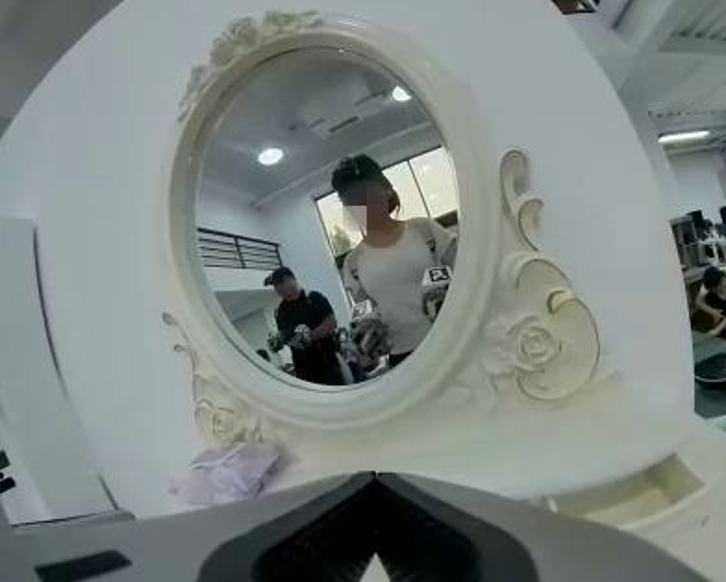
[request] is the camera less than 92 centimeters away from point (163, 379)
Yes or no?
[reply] Yes
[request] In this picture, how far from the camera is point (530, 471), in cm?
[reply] 20.5 centimeters
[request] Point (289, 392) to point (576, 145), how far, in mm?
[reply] 533 millimeters
